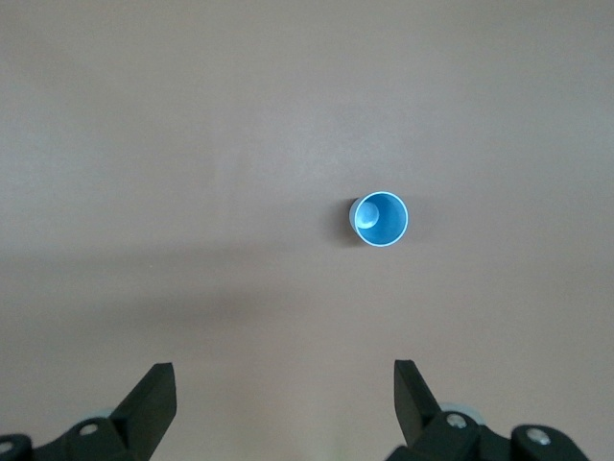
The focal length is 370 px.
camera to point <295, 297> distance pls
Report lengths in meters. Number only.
0.65
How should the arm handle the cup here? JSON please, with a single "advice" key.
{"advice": "Center the fingers around the cup and close gently so it doesn't get squashed or knocked over."}
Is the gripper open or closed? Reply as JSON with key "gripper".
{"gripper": "open"}
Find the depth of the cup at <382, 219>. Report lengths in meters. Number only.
0.62
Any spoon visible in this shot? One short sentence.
No, there's no spoon in view.
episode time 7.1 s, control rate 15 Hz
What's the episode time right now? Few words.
7.1 s
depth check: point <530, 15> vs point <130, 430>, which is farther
point <530, 15>
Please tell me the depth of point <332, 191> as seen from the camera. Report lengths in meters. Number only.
0.63
